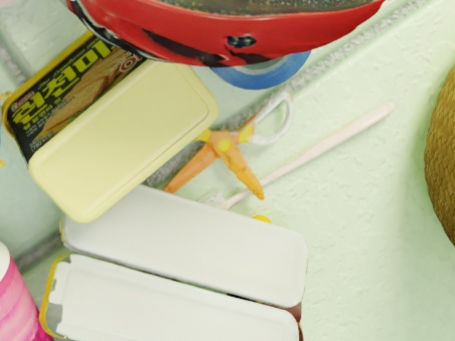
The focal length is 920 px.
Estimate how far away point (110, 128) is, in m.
0.597
